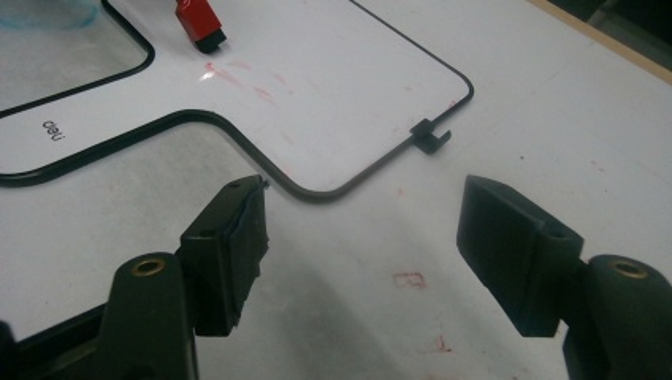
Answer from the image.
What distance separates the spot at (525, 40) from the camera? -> Approximately 304 mm.
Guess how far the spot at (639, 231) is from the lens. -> Roughly 193 mm.
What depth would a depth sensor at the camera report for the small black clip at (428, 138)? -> I'd say 194 mm.
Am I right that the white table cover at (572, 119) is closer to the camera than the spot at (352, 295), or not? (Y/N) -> N
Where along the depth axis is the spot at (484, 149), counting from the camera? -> 206 mm or so.
